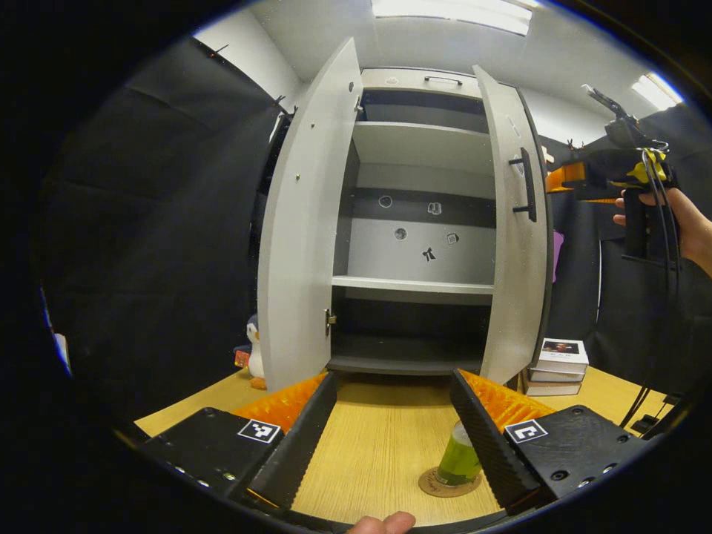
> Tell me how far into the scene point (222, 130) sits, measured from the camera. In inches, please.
About 26.3 in.
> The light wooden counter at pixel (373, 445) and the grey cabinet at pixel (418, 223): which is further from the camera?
The more distant is the grey cabinet.
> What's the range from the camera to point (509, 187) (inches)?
I'd say 10.1 in.
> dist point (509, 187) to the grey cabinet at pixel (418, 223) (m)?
Estimated: 0.442 m.
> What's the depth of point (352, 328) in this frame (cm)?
70.6 cm from the camera.
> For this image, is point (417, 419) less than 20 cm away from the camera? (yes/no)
no
